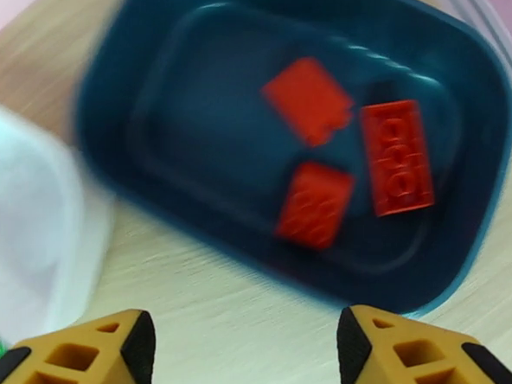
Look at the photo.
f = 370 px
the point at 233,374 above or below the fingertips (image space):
below
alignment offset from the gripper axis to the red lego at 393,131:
8.9 cm right, 0.1 cm up
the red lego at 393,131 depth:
20.3 cm
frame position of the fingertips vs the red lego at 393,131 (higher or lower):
lower
